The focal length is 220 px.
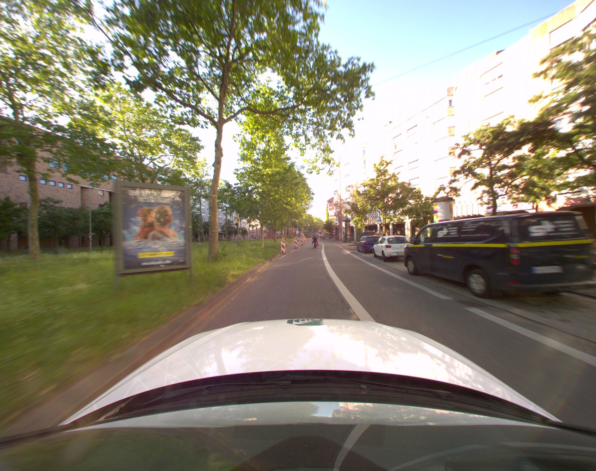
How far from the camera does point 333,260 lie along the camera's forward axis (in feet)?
44.8

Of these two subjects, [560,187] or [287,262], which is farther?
[560,187]

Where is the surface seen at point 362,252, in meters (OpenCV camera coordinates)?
(5.13, 1.57, 19.07)

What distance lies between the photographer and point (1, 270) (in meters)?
9.95

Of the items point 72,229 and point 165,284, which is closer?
point 165,284

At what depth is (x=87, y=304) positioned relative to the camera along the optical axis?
423cm

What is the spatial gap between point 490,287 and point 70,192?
6105 cm

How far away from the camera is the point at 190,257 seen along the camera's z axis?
17.6ft

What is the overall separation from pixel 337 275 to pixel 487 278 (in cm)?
450

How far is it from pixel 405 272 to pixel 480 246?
4088 mm

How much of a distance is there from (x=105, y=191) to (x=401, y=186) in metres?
58.6

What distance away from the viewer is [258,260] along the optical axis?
11531 millimetres

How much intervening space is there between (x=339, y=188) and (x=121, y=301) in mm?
55079

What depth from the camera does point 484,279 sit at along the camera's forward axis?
5172 mm

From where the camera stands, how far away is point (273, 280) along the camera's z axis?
7.65 meters

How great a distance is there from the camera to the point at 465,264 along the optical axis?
5739 mm

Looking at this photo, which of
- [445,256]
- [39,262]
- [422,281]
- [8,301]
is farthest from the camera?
[39,262]

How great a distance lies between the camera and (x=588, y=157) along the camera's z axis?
10.1 m

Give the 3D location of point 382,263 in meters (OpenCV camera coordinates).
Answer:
(4.31, 1.55, 12.00)

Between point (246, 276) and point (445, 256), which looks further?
point (246, 276)

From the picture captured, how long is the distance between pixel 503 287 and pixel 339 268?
603 centimetres

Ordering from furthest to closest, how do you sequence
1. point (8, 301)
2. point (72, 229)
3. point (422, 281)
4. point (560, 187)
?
point (72, 229)
point (560, 187)
point (422, 281)
point (8, 301)

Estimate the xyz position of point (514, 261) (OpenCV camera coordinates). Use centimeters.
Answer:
(442, 56, 465)
